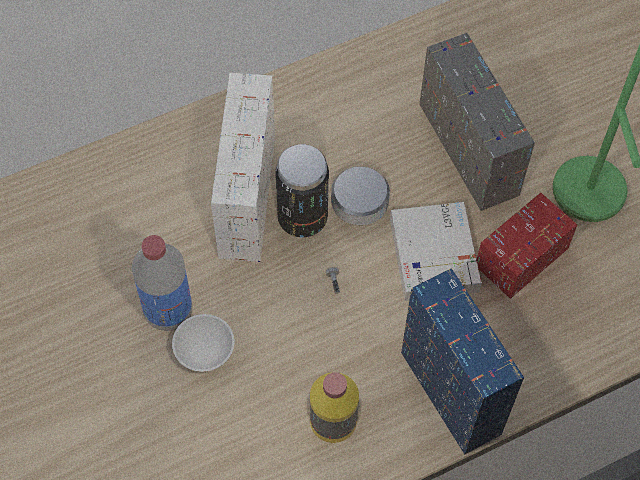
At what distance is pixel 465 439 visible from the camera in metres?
1.66

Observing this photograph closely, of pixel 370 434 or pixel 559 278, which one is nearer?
pixel 370 434

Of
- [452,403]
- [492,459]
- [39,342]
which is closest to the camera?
[452,403]

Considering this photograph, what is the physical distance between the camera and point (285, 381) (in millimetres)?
1744

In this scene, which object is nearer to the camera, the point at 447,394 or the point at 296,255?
the point at 447,394

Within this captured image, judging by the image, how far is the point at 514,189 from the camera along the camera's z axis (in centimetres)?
185.7

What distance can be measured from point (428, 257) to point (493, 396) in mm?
322

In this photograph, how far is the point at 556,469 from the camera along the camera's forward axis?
2335mm

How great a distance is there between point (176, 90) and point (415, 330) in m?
1.24

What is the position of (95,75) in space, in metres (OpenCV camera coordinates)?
(-0.483, -0.354, 2.742)

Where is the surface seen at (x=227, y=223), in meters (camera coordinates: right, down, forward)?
(-0.126, -0.022, 1.735)

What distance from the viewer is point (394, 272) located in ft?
5.98

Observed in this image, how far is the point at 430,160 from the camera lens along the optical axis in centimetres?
191.3

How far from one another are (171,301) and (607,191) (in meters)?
0.66

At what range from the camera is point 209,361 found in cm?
175.3

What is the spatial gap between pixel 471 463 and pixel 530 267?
0.69 meters

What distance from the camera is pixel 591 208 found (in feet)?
6.10
